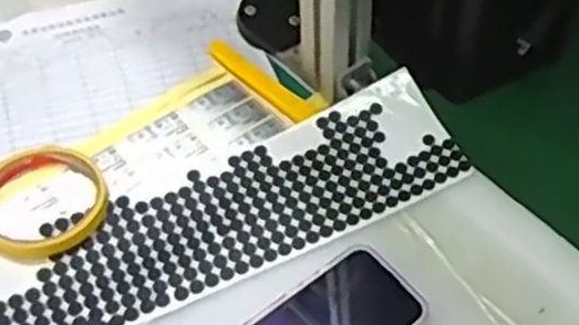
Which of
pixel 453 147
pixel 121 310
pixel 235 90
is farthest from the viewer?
pixel 235 90

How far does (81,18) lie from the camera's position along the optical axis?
727 millimetres

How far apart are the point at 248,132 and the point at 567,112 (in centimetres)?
27.6

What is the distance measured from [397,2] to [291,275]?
0.224 meters

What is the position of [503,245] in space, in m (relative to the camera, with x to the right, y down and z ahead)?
(0.152, 0.059, 0.560)

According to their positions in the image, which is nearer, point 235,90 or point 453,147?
point 453,147

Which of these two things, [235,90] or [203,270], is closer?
[203,270]

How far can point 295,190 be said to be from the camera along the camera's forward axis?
2.000ft

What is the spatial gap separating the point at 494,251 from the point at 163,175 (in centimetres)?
25.3

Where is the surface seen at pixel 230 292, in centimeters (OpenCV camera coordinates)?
(-3.8, 8.8, 55.8)

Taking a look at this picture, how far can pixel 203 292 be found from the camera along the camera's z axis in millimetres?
561

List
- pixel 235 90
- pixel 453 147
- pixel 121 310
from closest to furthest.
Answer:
pixel 121 310
pixel 453 147
pixel 235 90

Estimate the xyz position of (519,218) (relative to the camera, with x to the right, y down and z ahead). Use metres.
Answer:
(0.167, 0.041, 0.568)

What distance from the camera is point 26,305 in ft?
1.851

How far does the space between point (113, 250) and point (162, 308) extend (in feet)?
0.199

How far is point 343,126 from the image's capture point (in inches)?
25.19

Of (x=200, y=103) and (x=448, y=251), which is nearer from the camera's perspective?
(x=448, y=251)

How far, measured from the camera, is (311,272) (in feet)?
1.826

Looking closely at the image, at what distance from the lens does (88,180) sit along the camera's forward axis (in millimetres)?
620

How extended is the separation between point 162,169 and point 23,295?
131 millimetres

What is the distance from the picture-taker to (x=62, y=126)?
2.148 feet

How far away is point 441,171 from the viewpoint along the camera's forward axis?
608 millimetres

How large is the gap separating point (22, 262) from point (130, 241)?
0.234 feet
